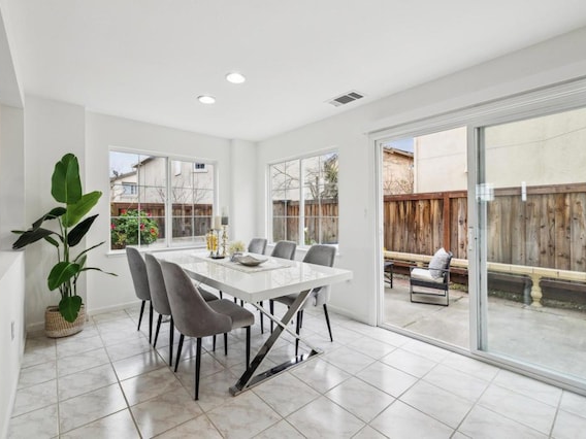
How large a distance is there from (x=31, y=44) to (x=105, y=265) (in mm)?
2490

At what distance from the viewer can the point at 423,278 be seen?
4.37m

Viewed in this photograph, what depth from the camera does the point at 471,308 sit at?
2.77 metres

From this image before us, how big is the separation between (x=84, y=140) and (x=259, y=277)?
284cm

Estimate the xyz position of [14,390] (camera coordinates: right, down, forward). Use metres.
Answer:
(-1.95, 1.19, 2.02)

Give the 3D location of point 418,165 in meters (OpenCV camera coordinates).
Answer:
(2.45, -1.06, 5.98)

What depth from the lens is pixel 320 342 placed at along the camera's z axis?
2.98m

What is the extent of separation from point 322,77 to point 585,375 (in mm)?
3115

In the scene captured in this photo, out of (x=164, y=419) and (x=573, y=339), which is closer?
(x=164, y=419)

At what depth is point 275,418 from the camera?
1.86 m

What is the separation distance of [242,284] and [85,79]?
2.52m

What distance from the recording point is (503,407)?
6.66 feet

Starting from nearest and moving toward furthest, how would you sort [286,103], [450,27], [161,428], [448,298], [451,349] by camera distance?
[161,428] → [450,27] → [451,349] → [286,103] → [448,298]

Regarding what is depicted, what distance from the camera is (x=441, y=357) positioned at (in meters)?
2.75

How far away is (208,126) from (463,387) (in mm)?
4116

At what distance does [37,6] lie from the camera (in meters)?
1.80

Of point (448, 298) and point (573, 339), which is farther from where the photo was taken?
point (448, 298)

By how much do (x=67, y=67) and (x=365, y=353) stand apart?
12.1 feet

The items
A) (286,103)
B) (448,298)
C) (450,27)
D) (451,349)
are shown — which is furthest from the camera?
(448,298)

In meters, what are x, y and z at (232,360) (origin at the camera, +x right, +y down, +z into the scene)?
(-0.53, 1.23, 2.60)

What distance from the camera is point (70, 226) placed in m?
2.97

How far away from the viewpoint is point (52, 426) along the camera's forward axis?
1749mm

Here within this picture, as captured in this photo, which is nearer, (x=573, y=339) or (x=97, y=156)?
(x=573, y=339)
